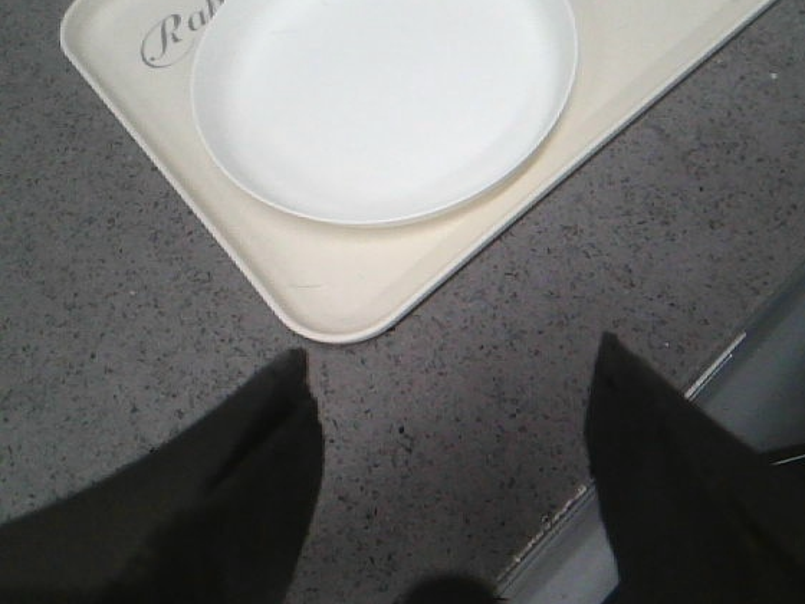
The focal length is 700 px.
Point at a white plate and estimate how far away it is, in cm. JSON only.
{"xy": [390, 65], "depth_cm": 35.2}
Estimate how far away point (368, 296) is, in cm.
30.1
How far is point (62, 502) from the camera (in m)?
0.072
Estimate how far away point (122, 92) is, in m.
0.367
